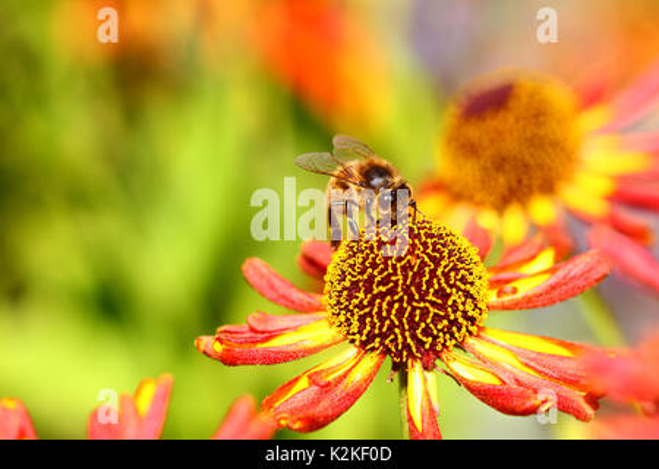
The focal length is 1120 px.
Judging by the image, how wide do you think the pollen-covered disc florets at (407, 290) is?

0.017 metres

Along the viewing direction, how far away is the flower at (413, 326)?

0.116 metres

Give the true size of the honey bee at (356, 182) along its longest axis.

0.016 metres

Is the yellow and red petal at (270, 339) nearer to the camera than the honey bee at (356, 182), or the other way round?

the yellow and red petal

